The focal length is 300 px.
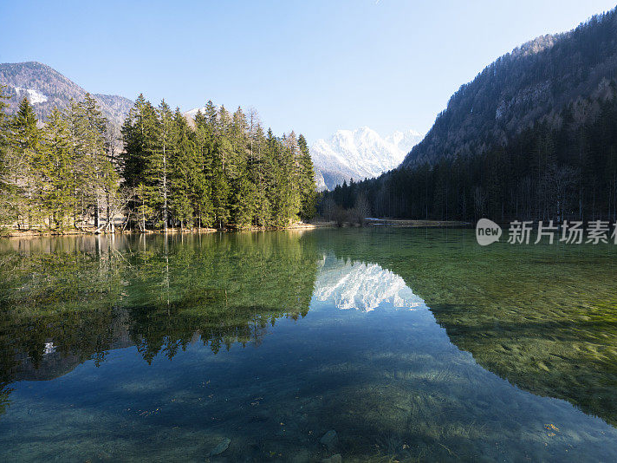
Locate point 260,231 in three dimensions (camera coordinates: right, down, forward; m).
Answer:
(-6.81, 0.07, 43.47)

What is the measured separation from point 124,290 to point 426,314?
337 inches

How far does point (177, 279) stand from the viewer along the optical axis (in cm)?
1081

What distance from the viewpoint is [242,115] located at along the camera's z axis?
5159cm

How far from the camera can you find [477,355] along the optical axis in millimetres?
4822

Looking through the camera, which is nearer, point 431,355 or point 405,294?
point 431,355

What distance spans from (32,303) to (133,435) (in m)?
6.93

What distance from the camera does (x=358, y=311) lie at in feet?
24.3

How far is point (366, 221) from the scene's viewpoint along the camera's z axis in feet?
207

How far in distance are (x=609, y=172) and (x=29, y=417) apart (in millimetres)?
73263

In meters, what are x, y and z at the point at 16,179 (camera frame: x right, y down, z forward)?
(-25.80, -4.56, 27.83)

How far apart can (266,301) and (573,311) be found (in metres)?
7.35

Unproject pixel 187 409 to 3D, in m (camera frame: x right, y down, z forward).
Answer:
(-1.37, 2.03, 3.50)

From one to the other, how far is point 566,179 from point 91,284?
7004cm

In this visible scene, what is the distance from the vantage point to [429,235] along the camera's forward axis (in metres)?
35.5

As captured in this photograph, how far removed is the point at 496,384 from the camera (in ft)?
12.8

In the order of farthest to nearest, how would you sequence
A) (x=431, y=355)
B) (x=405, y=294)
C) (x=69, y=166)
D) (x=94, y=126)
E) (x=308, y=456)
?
(x=94, y=126)
(x=69, y=166)
(x=405, y=294)
(x=431, y=355)
(x=308, y=456)

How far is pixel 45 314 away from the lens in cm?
688

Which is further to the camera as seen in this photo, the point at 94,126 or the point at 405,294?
the point at 94,126

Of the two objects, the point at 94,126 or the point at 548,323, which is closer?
the point at 548,323

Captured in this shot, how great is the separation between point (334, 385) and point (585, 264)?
48.9 feet

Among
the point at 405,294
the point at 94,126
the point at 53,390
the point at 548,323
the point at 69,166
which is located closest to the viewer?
the point at 53,390

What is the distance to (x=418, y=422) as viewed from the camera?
10.3ft
